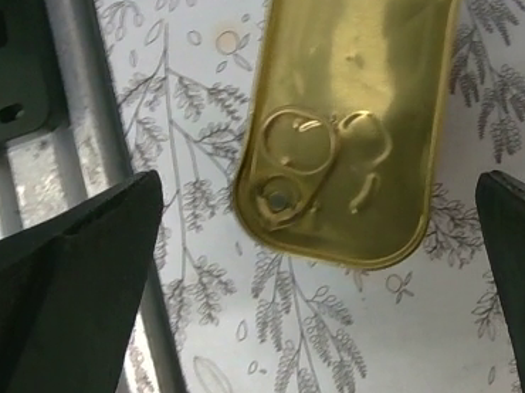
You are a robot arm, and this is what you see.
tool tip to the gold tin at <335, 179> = 0.2in
